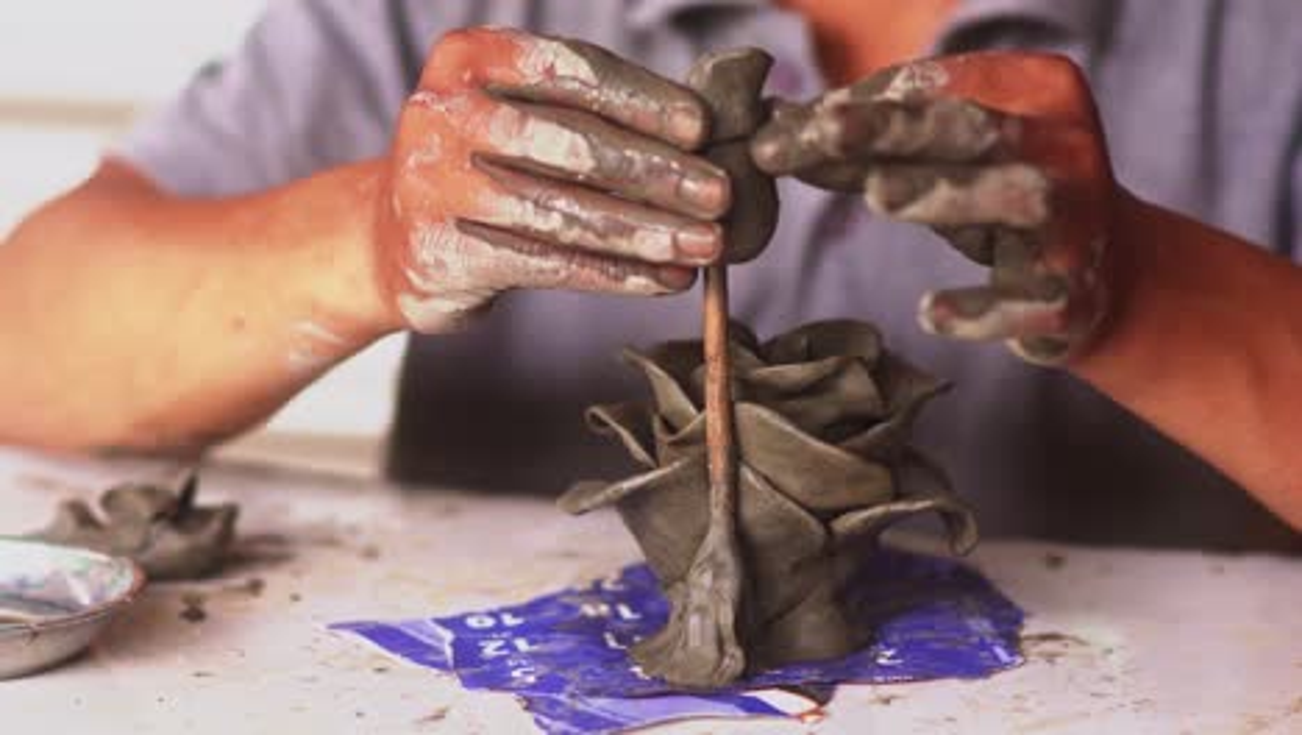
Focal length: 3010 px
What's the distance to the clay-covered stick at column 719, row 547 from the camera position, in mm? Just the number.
1215
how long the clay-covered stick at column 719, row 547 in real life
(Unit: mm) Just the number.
255
